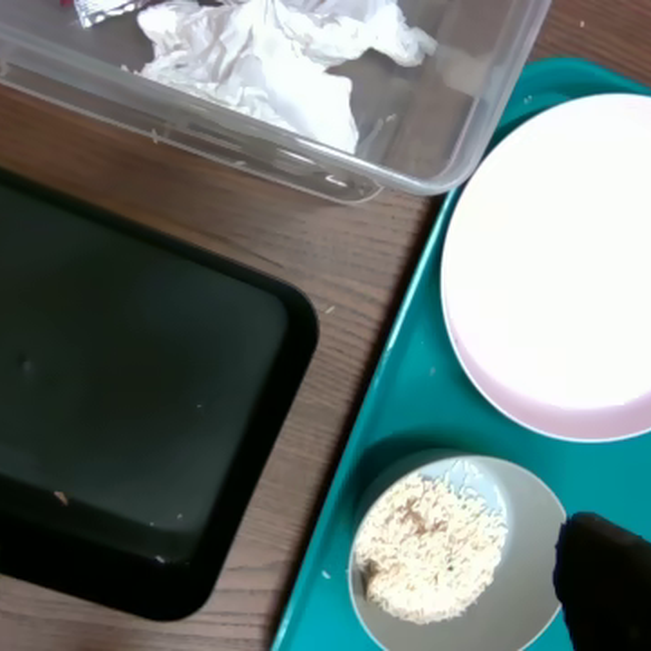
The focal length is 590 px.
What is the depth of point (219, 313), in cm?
31.9
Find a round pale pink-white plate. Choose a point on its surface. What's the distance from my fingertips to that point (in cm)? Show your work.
Where the fingertips would meet: at (272, 535), depth ≈ 9.5 cm
Round pale pink-white plate: at (608, 252), depth ≈ 32.9 cm
Ahead = object depth - fingertip depth = 32.9 - 9.5 = 23.4 cm
Right of the fingertips ≈ 18.7 cm
Down from the fingertips ≈ -7.6 cm
Total distance = √(ahead² + right² + down²) = √(23.4² + 18.7² + (-7.6)²) = 30.9 cm
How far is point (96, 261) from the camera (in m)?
0.31
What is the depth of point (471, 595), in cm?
33.9
